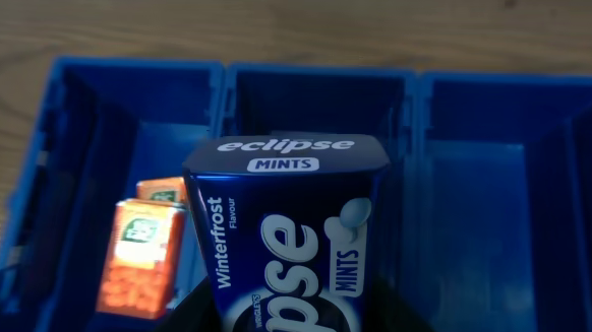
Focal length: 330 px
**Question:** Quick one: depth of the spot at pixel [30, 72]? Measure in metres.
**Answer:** 0.286 metres

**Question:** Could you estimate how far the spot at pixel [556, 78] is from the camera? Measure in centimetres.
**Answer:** 16.0 centimetres

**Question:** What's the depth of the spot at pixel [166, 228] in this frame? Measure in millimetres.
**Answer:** 190 millimetres

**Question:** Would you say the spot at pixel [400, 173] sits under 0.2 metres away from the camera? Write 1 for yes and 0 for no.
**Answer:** 1

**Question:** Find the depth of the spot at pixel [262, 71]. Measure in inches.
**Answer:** 6.8 inches

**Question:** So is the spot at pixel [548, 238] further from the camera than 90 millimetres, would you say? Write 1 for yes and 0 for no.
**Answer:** 1

